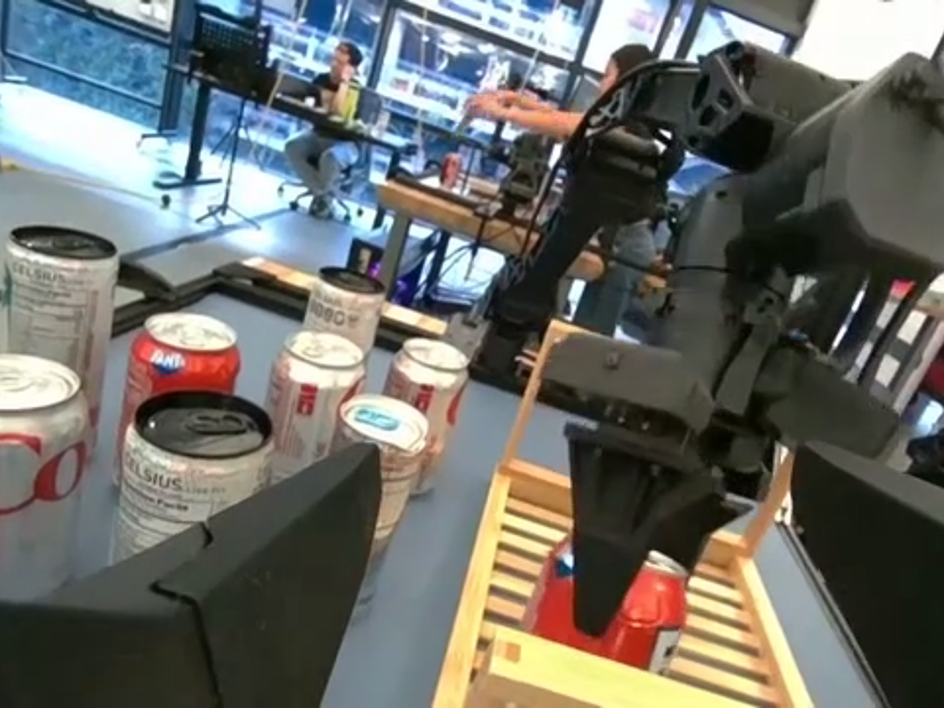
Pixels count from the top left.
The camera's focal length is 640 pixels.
In my own camera frame, to point at the red can at 636,642 I have to go down.
The TCP must translate sideways to align with the silver cola can at 2,410, by 24.9 cm left.
Measured against the claw, the red can at 636,642 lies right.
The gripper's remaining advance to be level with the red can at 636,642 is 11.7 cm.
